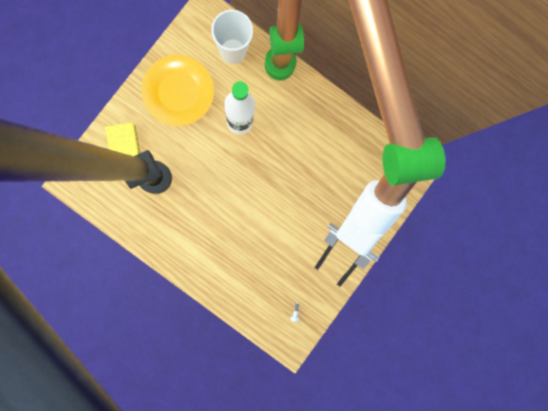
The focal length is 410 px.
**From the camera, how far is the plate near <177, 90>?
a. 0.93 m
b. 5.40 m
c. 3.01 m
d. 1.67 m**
a.

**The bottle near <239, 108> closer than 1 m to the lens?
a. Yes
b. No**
a.

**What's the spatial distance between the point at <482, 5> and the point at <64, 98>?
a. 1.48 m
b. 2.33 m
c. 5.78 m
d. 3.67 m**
a.

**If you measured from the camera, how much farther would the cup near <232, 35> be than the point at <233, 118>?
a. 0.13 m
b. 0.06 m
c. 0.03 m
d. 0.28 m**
a.

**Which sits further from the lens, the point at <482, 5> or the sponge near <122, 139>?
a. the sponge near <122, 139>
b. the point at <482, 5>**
a.

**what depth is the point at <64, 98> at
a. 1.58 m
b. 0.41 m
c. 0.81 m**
a.

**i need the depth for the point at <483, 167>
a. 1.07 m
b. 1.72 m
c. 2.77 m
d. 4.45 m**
b.

